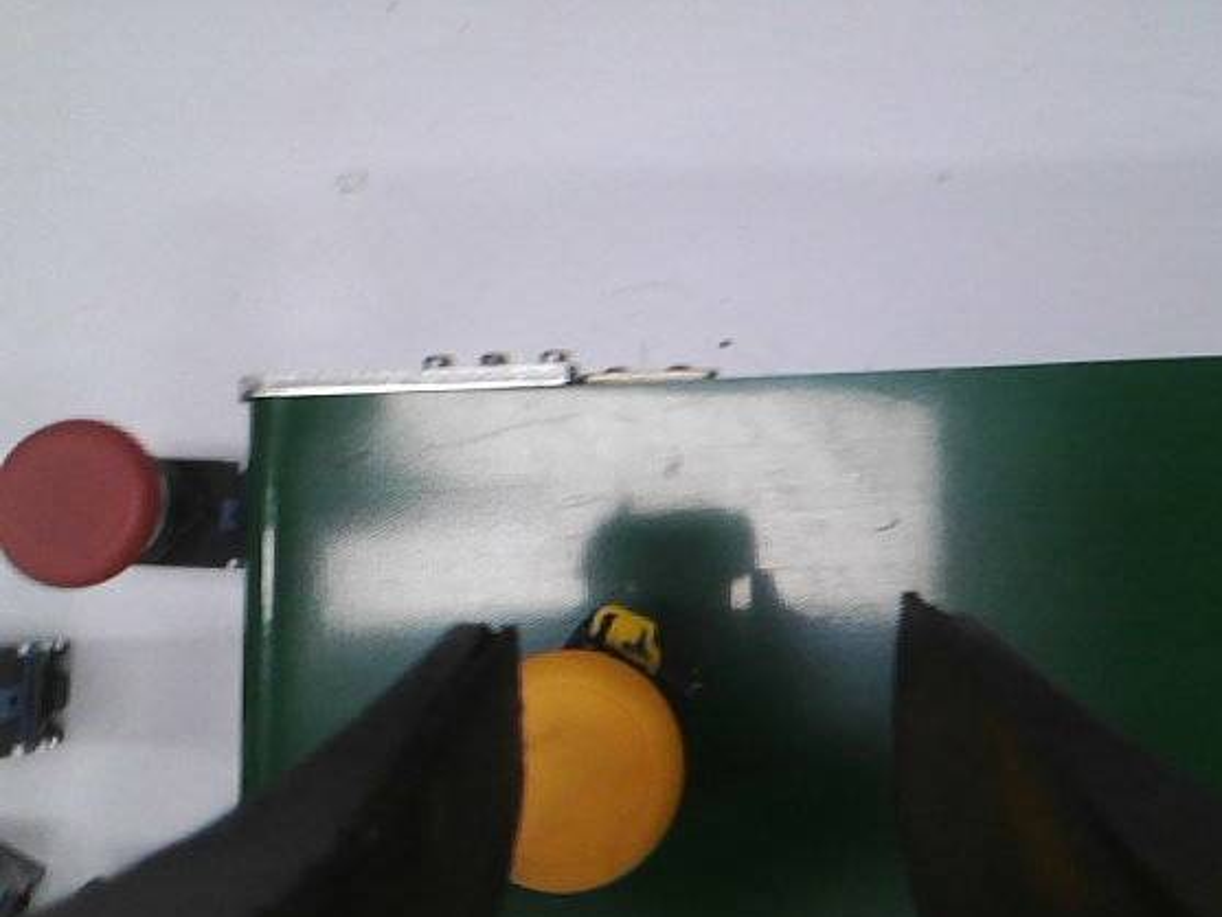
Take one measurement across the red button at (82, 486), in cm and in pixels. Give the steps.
Physical size ~ 3.7 cm
Edges: (82, 420), (82, 584)
Size in pixels = 584 - 420 = 164 px
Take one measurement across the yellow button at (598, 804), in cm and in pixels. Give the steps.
Physical size ~ 3.6 cm
Edges: (594, 887), (606, 655)
Size in pixels = sqrt((606 - 594)**2 + (887 - 655)**2) = 232 px
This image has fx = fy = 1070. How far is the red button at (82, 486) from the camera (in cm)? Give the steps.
Depth = focal length * physical size / size in pixels = 1070 * 3.7 / 164 = 24.1 cm
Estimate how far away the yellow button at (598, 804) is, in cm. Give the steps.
Depth = focal length * physical size / size in pixels = 1070 * 3.6 / 232 = 16.6 cm
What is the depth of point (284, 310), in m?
0.319
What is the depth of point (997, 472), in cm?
25.1
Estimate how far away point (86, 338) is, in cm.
31.8
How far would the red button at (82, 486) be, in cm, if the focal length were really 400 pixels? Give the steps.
Depth = focal length * physical size / size in pixels = 400 * 3.7 / 164 = 9.0 cm
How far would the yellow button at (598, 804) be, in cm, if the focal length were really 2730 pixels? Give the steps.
Depth = focal length * physical size / size in pixels = 2730 * 3.6 / 232 = 42.4 cm
